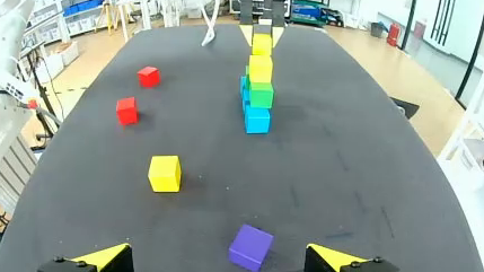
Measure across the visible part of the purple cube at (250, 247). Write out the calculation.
Real span ≈ 3.1 cm
Opposite edges: (234, 239), (266, 256)
Apparent span = √((266 - 234)² + (256 - 239)²) = 36 px
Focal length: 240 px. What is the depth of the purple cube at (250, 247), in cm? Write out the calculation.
Distance = focal length · real span / apparent span = 240 · 3.1 / 36 = 20.7 cm
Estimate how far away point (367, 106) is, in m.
0.392
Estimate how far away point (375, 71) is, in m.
2.207
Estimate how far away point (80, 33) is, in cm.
332.0
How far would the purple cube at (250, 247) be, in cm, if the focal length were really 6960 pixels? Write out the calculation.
Distance = focal length · real span / apparent span = 6960 · 3.1 / 36 = 599.3 cm
